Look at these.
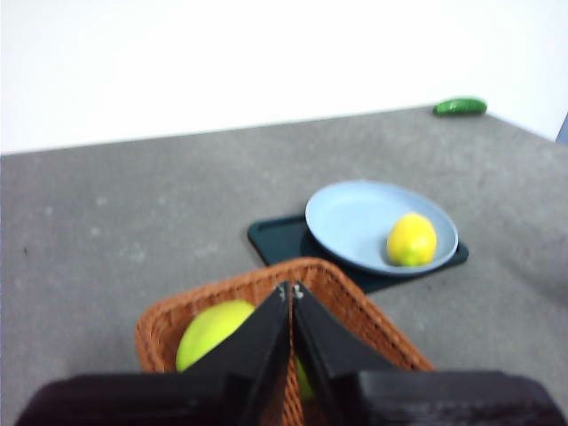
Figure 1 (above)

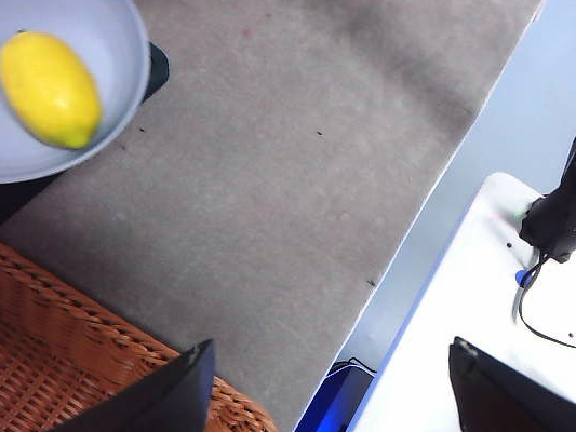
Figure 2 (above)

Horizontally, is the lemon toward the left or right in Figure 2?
Left.

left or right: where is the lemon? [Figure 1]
Right.

